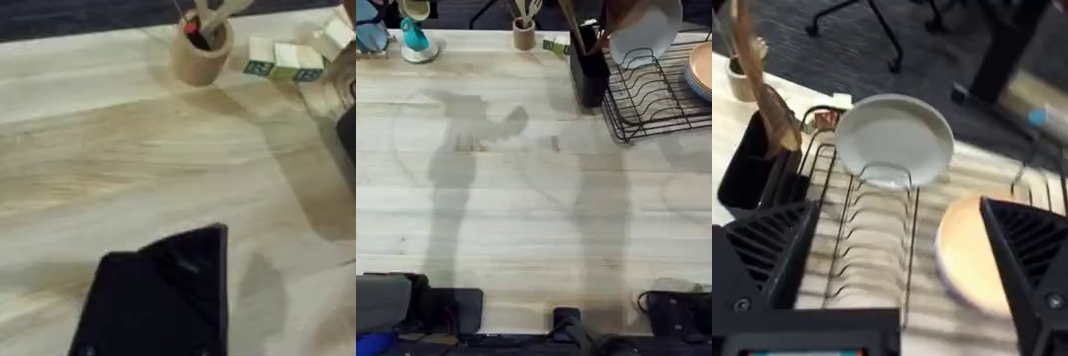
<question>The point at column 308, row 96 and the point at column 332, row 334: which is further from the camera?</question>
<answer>The farther one is the point at column 308, row 96.</answer>
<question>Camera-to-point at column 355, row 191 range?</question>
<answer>Maybe 51.4 centimetres.</answer>
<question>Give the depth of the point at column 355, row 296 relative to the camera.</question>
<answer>Estimated at 47.4 centimetres.</answer>
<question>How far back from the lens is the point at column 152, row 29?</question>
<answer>It's about 53.5 centimetres away.</answer>
